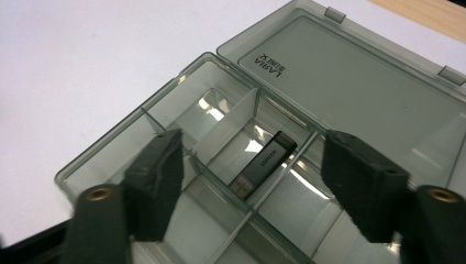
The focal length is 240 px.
Which has the lower depth value, the open organizer box at (206, 117) or the small USB flash drive at (262, 164)?
the small USB flash drive
The open organizer box at (206, 117) and the small USB flash drive at (262, 164): distance? Round it.
6cm
The small USB flash drive at (262, 164), length end to end? Round it.
6cm
